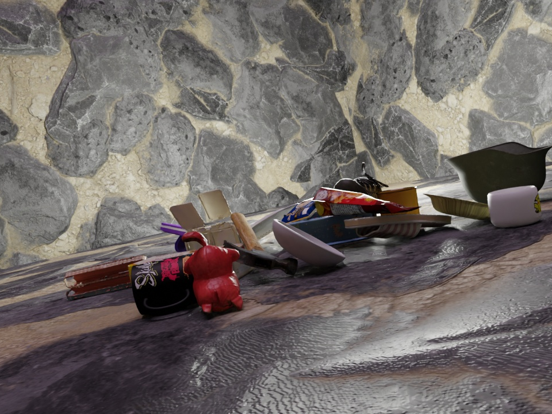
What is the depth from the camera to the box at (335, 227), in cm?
124.7
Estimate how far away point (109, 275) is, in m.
1.157
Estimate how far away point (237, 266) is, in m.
1.048
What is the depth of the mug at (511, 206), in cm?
104.2
